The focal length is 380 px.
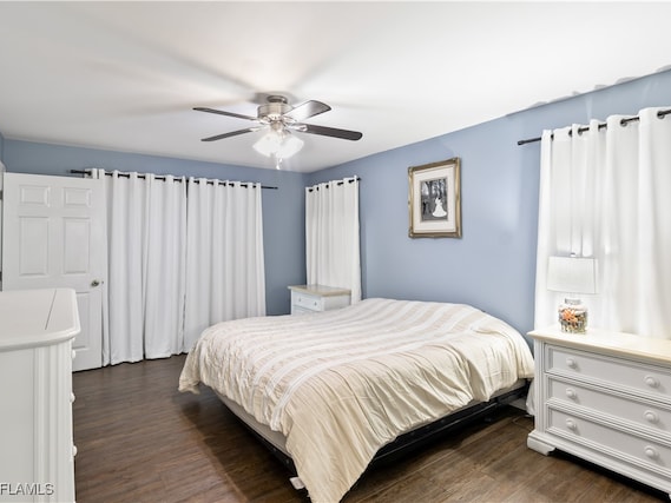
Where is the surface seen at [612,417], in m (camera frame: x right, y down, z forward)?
(1.58, 0.95, 2.12)

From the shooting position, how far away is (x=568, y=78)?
239 cm

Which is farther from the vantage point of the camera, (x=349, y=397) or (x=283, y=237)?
(x=283, y=237)

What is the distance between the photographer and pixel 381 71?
2.31 m

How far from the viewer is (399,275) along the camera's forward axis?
4.24 m

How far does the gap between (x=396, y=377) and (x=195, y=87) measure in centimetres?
224

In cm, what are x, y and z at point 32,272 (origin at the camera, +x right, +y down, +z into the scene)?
(-293, 21, 380)

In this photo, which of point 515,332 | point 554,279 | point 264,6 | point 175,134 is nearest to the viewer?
point 264,6

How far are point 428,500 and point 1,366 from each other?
76.7 inches

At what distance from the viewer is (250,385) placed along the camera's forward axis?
2343 millimetres

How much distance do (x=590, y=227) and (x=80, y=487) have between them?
352 cm

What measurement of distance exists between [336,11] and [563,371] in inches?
94.8

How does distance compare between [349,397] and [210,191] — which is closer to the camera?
[349,397]

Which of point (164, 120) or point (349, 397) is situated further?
point (164, 120)

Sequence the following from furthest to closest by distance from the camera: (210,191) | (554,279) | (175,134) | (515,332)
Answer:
(210,191)
(175,134)
(515,332)
(554,279)

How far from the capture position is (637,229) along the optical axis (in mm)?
2345

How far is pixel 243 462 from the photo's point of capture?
7.83 ft

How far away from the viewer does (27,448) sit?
105 centimetres

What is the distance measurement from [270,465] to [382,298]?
224 centimetres

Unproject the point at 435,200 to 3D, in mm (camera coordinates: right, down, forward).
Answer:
(1005, -507, 3770)

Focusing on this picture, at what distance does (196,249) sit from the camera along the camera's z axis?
15.8 feet

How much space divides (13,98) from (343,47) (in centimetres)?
243

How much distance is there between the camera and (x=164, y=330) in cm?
461
